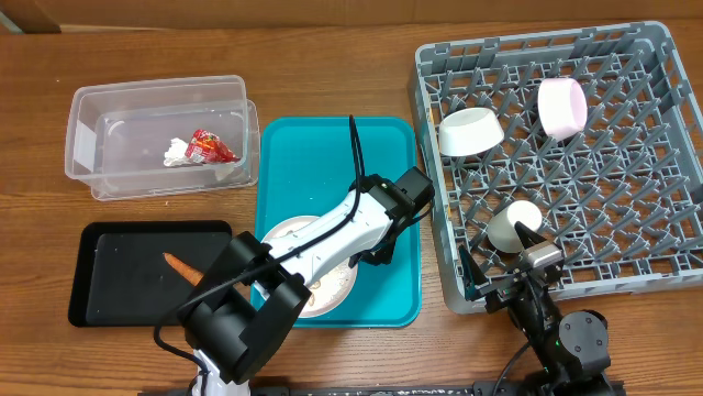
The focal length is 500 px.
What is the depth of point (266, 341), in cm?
45.5
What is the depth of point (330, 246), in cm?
52.1
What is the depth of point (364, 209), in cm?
58.5
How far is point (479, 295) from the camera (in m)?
0.685
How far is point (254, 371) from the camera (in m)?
0.494
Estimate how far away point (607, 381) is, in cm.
63.3
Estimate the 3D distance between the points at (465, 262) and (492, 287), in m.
0.069
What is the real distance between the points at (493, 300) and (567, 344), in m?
0.122
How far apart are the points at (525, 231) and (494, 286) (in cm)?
11.0
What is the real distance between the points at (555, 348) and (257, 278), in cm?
36.9
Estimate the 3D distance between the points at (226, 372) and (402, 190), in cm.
34.1
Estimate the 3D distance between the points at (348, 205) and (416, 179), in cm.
15.9
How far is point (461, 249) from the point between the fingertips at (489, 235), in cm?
5.1
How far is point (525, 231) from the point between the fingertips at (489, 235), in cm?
5.2
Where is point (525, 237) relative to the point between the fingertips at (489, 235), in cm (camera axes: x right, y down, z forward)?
5.5, 0.2, 0.3
